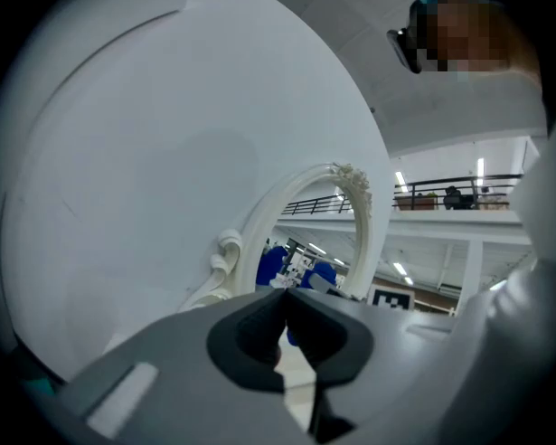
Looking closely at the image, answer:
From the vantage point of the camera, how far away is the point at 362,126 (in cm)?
58.7

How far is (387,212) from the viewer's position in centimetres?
73.6

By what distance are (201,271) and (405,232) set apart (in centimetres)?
299.9

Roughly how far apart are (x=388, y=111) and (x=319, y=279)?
4.554m

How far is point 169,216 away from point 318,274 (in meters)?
0.336

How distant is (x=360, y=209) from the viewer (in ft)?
1.717

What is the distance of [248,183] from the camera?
317 mm

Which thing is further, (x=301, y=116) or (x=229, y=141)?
(x=301, y=116)

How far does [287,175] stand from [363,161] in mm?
481

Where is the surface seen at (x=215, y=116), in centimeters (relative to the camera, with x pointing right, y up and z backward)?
(-15.5, 26.0, -26.7)

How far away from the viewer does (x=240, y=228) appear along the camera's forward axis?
1.037 feet

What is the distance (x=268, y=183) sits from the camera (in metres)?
0.339

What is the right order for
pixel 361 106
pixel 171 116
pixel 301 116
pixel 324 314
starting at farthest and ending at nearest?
pixel 361 106 → pixel 301 116 → pixel 171 116 → pixel 324 314

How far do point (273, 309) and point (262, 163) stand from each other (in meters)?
0.323

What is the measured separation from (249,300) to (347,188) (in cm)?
53.4

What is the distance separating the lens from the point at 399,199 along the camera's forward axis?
7.845ft

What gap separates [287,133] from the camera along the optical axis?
1.172 ft

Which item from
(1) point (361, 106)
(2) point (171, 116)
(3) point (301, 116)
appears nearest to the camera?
(2) point (171, 116)

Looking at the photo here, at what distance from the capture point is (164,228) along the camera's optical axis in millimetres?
238

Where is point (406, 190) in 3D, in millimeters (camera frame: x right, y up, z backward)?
(2979, 743, -2398)

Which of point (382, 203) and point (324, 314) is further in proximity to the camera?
point (382, 203)

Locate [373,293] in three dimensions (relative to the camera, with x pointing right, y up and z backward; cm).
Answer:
(13.4, -10.1, -15.5)

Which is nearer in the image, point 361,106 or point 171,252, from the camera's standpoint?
point 171,252
